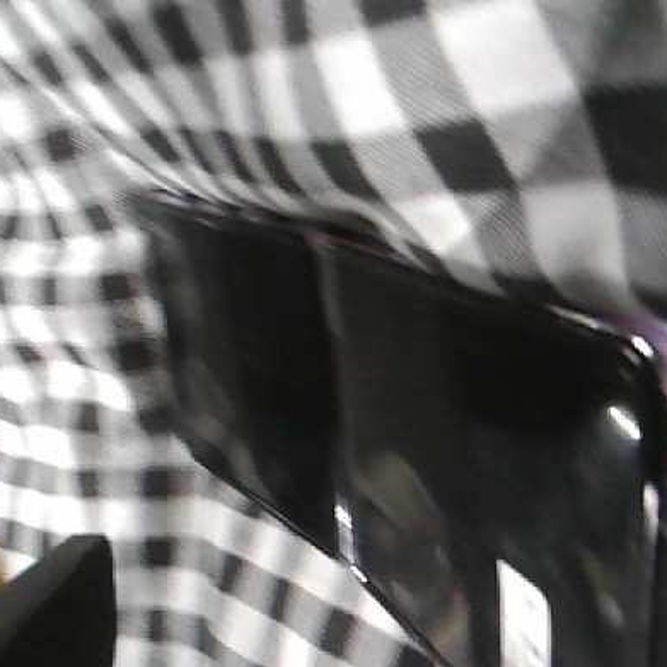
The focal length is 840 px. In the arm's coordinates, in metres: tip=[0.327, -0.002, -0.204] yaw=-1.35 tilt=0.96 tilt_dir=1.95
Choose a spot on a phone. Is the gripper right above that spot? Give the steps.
Phone: at (420, 461)
Spot straight below the gripper: (472, 552)
Error right in the image ≈ -0.016 m
Error up in the image ≈ 0.008 m
Image right, in the arm's axes = (cos(yaw), sin(yaw)) = (cos(-1.35), sin(-1.35)) = (0.219, -0.976)
Image up, in the arm's axes = (-sin(yaw), cos(yaw)) = (0.976, 0.219)
Move = error right × image right + error up × image up = -0.016 × (0.219, -0.976) + 0.008 × (0.976, 0.219) = (0.004, 0.017) m
Target = tip + move = (0.327, -0.002) + (0.004, 0.017) = (0.331, 0.015) m
Length of the move = √(0.004² + 0.017²) = 0.017 m
Lined up (within 0.02 m)? 0.017 < 0.02, so yes
